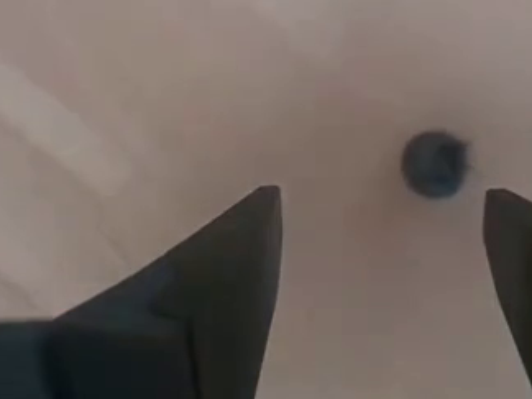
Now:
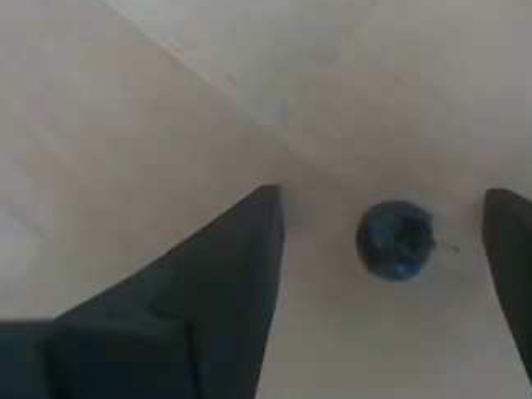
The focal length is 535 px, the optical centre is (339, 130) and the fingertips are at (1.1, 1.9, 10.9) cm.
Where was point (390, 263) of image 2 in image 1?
[430, 182]
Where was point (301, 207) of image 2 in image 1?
[358, 135]
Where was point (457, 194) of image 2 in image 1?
[487, 127]
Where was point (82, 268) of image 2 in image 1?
[169, 193]
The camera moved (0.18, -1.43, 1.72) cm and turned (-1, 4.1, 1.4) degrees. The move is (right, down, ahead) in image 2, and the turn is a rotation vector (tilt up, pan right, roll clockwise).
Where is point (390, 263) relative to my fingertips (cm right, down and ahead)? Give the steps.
In image 1: (430, 182)
Lens distortion: small
With the camera's turn undone = (430, 182) rotated by (1, -4.1, -1.4) degrees = (392, 170)
Parallax in y = 170 - 263 = -93 px
Pixels from centre = 170 - 130 = 40 px
Depth = (focal length * move down - pixels from centre * move ahead) / parallax = (535 * (-1.43) - 40 * 1.72) / (-93) = (-765.05 - 68.8) / (-93) = -833.85 / (-93) = 9.0 cm
Right of the camera = (x - centre x) * depth / focal length = (390 - 339) * 9.0 / 535 = 0.9 cm
Down from the camera = (y - centre y) * depth / focal length = (263 - 130) * 9.0 / 535 = 2.2 cm
From the fingertips = (right, down, depth) - fingertips = (0.9, 2.2, 9.0) - (1.1, 1.9, 10.9) = (-0.2, 0.3, -1.9) cm
If I closed now, would that point be between the fingertips? yes
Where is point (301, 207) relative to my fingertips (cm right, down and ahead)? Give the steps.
In image 1: (358, 135)
Lens distortion: small
With the camera's turn undone = (358, 135) rotated by (1, -4.1, -1.4) degrees = (320, 126)
Parallax in y = 126 - 207 = -81 px
Pixels from centre = 126 - 130 = -4 px
Depth = (focal length * move down - pixels from centre * move ahead) / parallax = (535 * (-1.43) - (-4) * 1.72) / (-81) = (-765.05 - (-6.88)) / (-81) = -758.17 / (-81) = 9.4 cm
Right of the camera = (x - centre x) * depth / focal length = (301 - 339) * 9.4 / 535 = -0.7 cm
Down from the camera = (y - centre y) * depth / focal length = (207 - 130) * 9.4 / 535 = 1.4 cm
From the fingertips = (right, down, depth) - fingertips = (-0.7, 1.4, 9.4) - (1.1, 1.9, 10.9) = (-1.8, -0.5, -1.5) cm
If I closed now, would that point be between the fingertips? maybe
